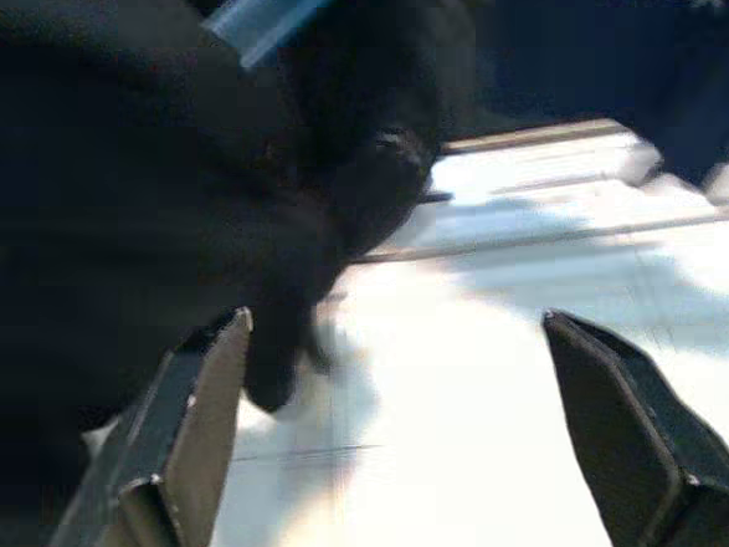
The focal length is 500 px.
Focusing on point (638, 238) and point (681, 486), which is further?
point (638, 238)

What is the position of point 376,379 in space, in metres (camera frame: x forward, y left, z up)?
(0.841, -0.020, -0.175)

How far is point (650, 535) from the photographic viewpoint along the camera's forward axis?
75 mm

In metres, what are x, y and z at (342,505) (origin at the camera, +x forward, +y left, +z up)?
(0.769, 0.034, -0.348)

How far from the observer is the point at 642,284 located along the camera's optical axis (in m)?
0.840

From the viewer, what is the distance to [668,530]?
0.235 ft

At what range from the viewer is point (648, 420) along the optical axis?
0.245 ft

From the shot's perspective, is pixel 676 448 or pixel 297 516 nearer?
pixel 676 448

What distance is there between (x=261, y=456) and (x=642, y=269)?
2.302 feet

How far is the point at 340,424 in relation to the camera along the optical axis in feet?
2.697

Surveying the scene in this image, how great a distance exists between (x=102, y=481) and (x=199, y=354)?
0.083 ft

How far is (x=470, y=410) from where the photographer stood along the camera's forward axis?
0.788 m

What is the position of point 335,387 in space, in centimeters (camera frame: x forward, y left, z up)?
(85.1, 4.8, -18.9)

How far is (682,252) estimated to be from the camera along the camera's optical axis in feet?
2.798

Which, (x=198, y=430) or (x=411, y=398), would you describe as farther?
(x=411, y=398)

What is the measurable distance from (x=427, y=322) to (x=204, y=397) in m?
0.802

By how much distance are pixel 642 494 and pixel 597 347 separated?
2.5 cm

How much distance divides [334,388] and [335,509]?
0.182 m

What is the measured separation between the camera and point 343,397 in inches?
33.11

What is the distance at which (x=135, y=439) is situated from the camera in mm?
70

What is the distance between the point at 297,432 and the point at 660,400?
2.641 feet
